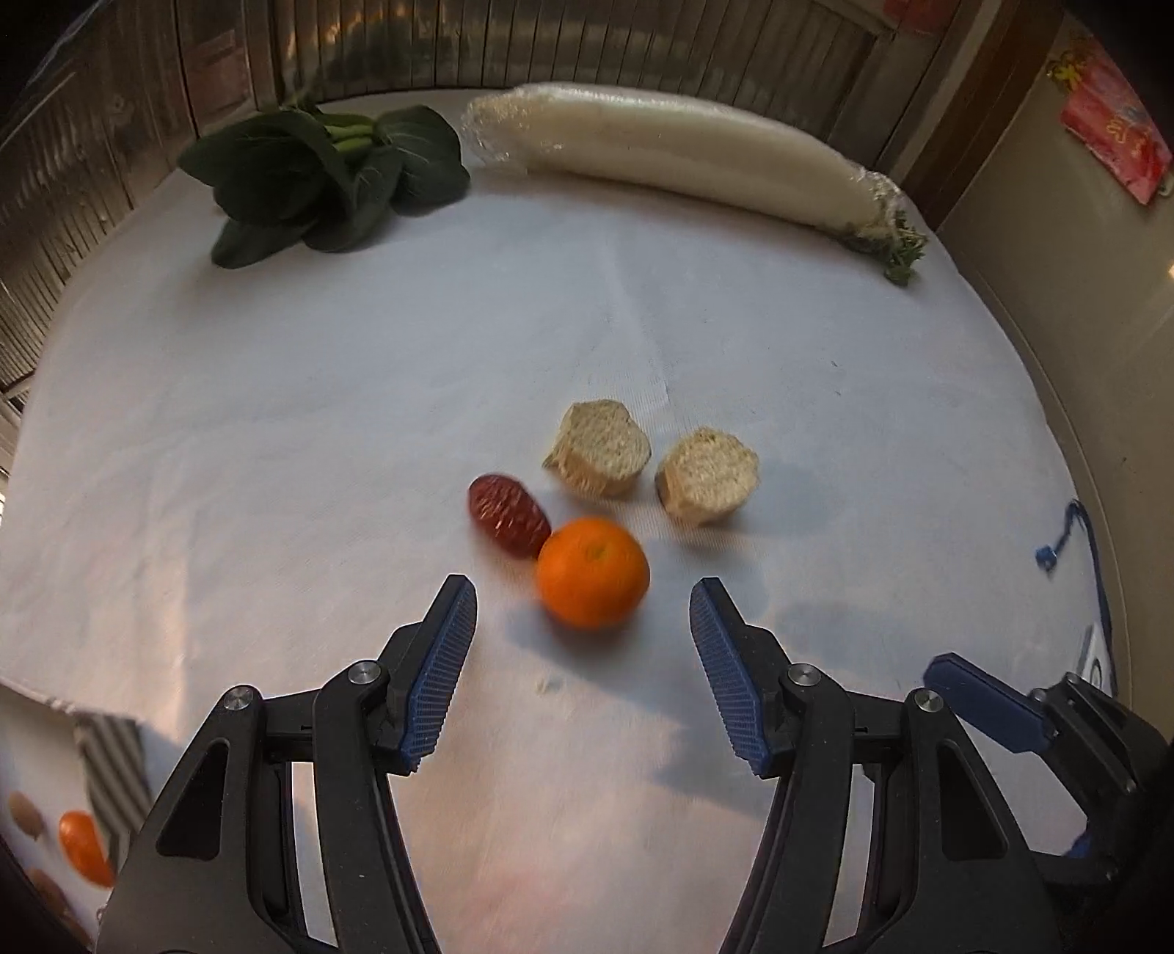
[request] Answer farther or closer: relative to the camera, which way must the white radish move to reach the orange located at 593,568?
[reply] closer
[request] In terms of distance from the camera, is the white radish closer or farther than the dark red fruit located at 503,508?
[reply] farther
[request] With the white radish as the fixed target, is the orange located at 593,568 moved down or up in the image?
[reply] up
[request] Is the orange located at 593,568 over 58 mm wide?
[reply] No
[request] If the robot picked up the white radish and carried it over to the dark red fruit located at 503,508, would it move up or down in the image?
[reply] down
